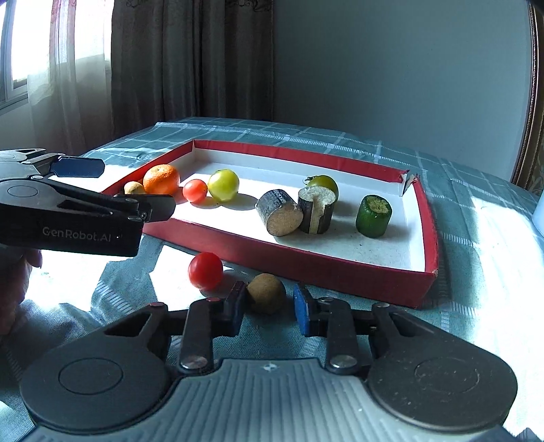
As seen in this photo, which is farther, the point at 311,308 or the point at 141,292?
the point at 141,292

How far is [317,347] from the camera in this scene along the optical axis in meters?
0.14

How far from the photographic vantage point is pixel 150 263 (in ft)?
0.64

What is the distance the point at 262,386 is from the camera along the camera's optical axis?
0.162 feet

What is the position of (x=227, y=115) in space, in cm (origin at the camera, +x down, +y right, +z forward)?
(-53.5, -19.9, 112.7)

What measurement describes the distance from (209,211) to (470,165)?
3.410 feet

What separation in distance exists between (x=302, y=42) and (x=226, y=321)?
133.0 cm

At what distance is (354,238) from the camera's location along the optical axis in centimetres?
22.9

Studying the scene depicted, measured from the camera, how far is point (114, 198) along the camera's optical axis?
11.9 cm

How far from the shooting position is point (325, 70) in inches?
40.22

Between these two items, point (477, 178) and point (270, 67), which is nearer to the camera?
point (477, 178)

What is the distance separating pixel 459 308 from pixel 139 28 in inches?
46.03

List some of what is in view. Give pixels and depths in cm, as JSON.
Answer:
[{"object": "red tray", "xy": [340, 262], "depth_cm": 15.6}, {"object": "brown fruit", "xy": [266, 293], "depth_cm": 13.7}, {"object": "red tomato", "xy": [205, 271], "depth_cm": 16.8}, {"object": "tablecloth", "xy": [476, 306], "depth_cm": 15.1}]

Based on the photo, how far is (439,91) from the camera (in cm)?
73.3

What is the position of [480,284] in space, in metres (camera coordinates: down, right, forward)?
(0.053, 0.195, 0.170)

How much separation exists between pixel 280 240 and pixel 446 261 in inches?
6.42

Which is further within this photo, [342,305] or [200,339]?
[342,305]

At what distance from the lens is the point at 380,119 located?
96.9 cm
